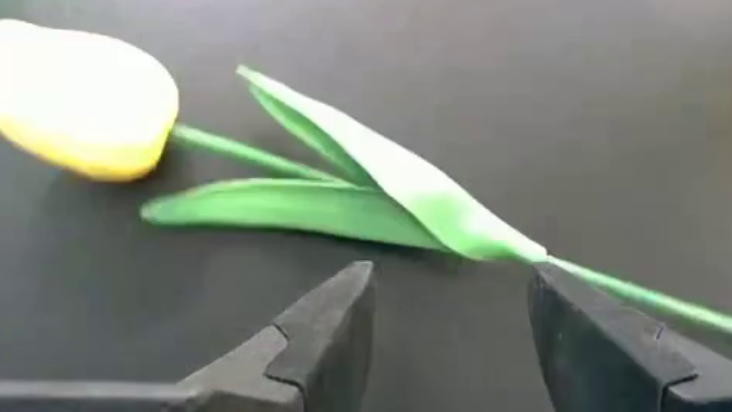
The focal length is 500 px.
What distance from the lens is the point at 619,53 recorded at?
201 millimetres

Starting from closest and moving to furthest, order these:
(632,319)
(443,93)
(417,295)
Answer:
(632,319) < (417,295) < (443,93)

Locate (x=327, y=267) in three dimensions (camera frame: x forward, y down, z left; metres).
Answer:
(0.154, 0.018, 0.011)

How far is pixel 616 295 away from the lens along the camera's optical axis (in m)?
0.163

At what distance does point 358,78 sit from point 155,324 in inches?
3.98

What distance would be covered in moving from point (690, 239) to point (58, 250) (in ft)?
0.679

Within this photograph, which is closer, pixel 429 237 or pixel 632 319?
pixel 632 319

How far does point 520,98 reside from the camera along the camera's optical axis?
0.185 metres

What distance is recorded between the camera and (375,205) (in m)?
0.149

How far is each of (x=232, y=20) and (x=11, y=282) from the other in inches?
4.10

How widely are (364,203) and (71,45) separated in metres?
0.084

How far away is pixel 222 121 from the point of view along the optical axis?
16.5 centimetres

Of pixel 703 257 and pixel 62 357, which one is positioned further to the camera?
pixel 703 257

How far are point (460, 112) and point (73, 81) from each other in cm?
11.7

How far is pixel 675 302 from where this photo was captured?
166 millimetres

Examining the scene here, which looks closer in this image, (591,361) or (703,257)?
(591,361)

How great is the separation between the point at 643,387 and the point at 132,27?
178mm

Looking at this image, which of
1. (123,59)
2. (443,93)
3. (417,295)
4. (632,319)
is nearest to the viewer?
(632,319)

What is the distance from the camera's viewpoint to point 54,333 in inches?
5.41

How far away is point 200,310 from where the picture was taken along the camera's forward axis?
0.145 metres

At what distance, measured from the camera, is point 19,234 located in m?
0.145

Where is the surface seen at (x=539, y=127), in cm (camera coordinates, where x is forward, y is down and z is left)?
(18.2, -2.9, -6.5)

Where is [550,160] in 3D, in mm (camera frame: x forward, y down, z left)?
(178, -17, -67)
